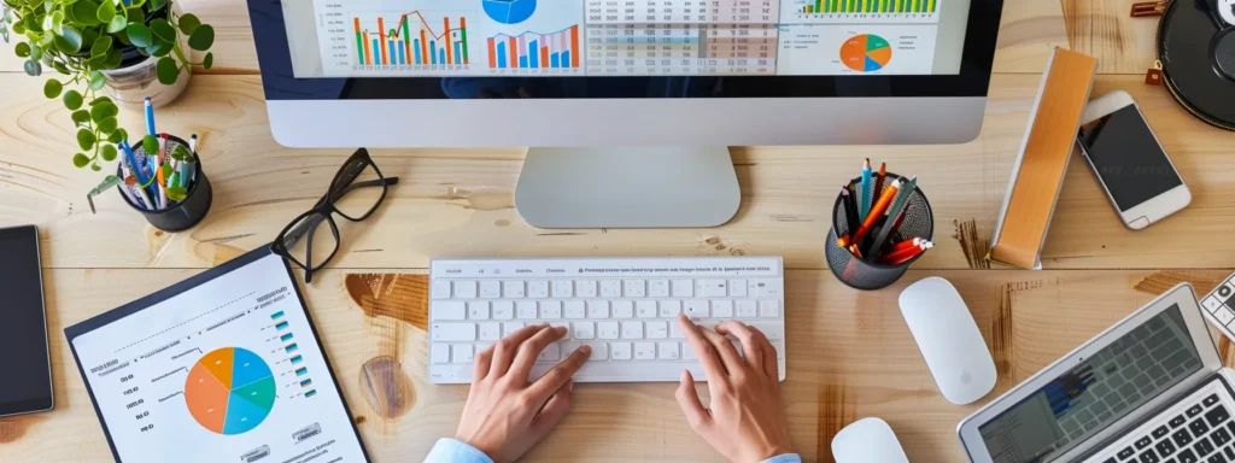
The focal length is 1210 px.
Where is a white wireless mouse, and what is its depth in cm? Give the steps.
Pixel: (948, 340)
Opposite edges: (919, 281), (978, 398)
Size in pixels = sqrt((978 - 919)^2 + (398 - 281)^2) = 131 px
Actual size: about 10.5 cm
Distance = focal length * actual size / size in pixels = 1210 * 10.5 / 131 = 97.0 cm
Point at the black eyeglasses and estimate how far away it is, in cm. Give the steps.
Pixel: (341, 201)
Opposite edges: (292, 262), (376, 166)
Size in pixels = sqrt((376 - 292)^2 + (262 - 166)^2) = 128 px
Actual size: about 10.9 cm
Distance = focal length * actual size / size in pixels = 1210 * 10.9 / 128 = 103.0 cm
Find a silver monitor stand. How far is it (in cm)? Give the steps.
Pixel: (628, 187)
Opposite edges: (515, 189), (737, 187)
Size in pixels = sqrt((737 - 515)^2 + (189 - 187)^2) = 222 px
Actual size: about 18.8 cm
Distance = focal length * actual size / size in pixels = 1210 * 18.8 / 222 = 102.5 cm
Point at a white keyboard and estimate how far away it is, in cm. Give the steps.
Pixel: (600, 311)
Opposite edges: (428, 316), (782, 304)
Size in pixels = sqrt((782 - 428)^2 + (316 - 304)^2) = 354 px
Actual size: about 28.8 cm
Distance = focal length * actual size / size in pixels = 1210 * 28.8 / 354 = 98.4 cm
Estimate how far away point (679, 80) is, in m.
0.903
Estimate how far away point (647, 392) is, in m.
0.975
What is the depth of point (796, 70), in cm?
90.1
